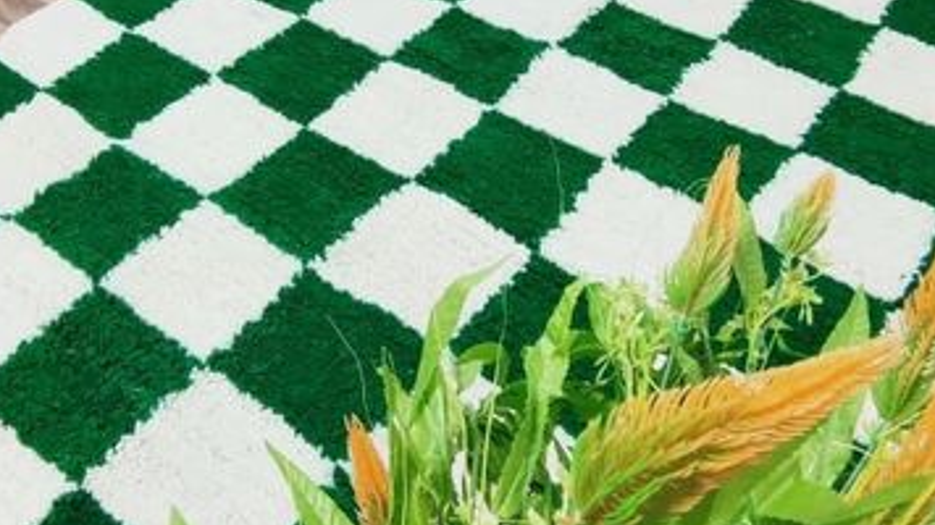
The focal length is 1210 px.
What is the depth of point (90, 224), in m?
1.540
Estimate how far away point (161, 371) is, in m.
1.365
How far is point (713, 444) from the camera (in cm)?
49.1
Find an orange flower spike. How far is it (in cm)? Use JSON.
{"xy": [710, 431], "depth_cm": 48.6}
